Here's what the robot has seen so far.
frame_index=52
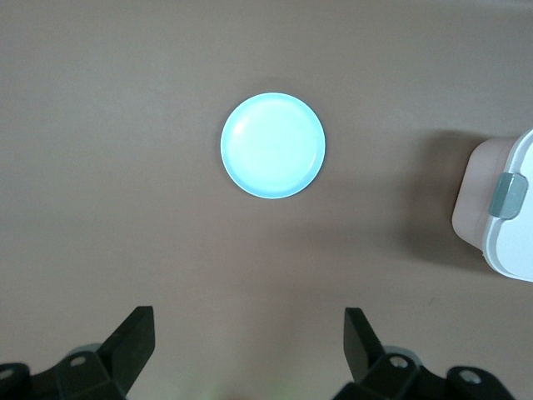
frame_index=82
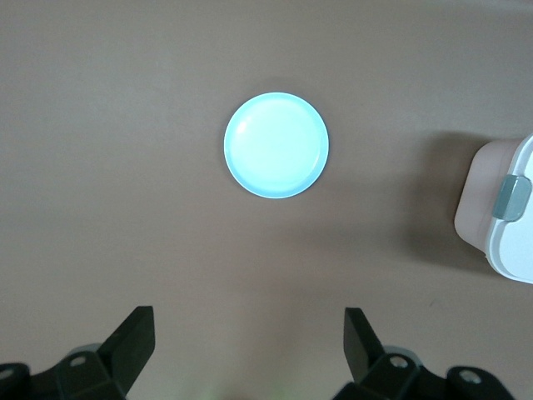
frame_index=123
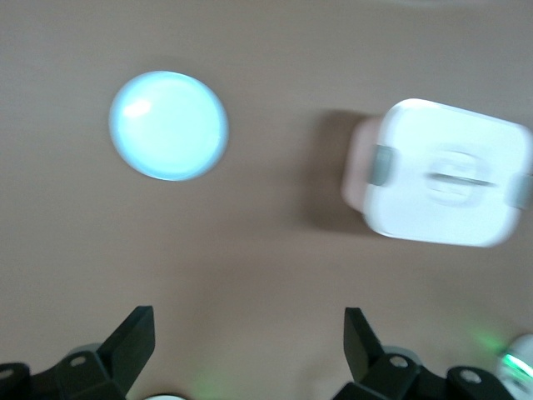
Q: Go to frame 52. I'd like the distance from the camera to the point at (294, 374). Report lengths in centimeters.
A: 67.9
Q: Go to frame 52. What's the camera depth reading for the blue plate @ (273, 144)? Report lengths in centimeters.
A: 58.6
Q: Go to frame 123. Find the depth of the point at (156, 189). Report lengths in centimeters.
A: 59.8
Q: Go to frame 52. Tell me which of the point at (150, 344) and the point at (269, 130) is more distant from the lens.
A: point at (269, 130)
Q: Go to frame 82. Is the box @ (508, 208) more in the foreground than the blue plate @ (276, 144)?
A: Yes.
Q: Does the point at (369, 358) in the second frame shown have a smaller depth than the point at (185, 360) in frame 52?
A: Yes.
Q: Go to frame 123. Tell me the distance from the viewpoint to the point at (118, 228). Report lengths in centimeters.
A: 59.5
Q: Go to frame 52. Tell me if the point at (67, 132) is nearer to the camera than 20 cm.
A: No.
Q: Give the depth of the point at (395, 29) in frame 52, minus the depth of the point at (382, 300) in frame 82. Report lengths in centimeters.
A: -9.3
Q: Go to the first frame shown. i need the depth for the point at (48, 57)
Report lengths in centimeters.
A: 55.6
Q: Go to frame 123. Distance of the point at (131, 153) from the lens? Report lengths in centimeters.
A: 56.5
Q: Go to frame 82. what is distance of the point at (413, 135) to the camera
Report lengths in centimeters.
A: 59.3
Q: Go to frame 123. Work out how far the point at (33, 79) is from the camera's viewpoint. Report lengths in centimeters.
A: 51.3
